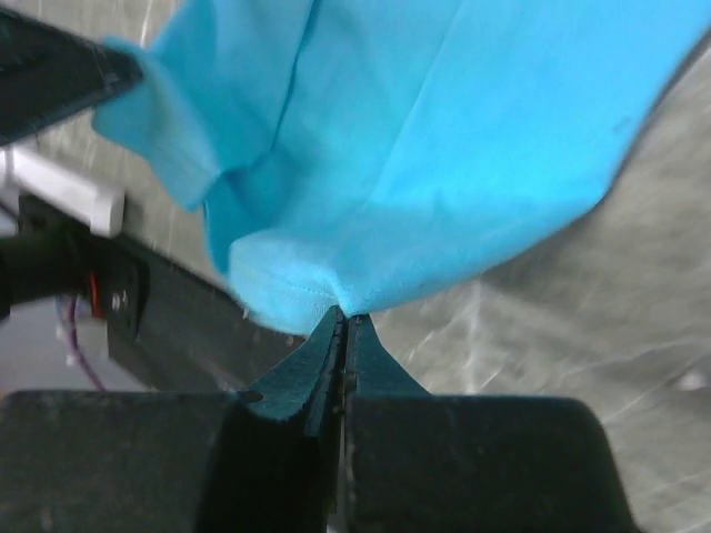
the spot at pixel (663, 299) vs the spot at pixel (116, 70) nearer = spot at pixel (663, 299)
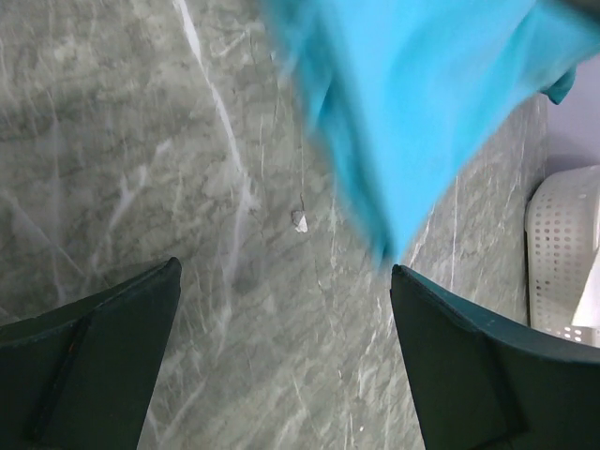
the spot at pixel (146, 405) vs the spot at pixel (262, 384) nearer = spot at pixel (146, 405)
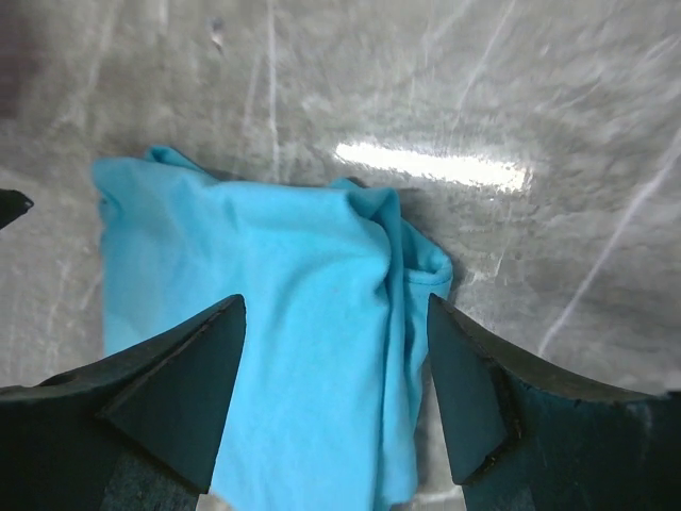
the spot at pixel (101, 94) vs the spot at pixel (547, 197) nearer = spot at pixel (547, 197)
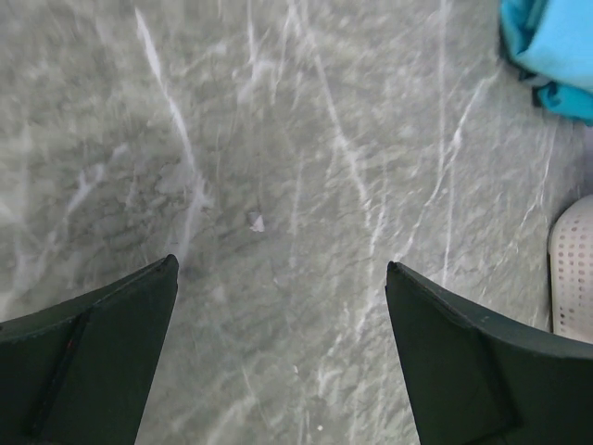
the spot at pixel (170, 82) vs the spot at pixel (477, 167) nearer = spot at pixel (170, 82)
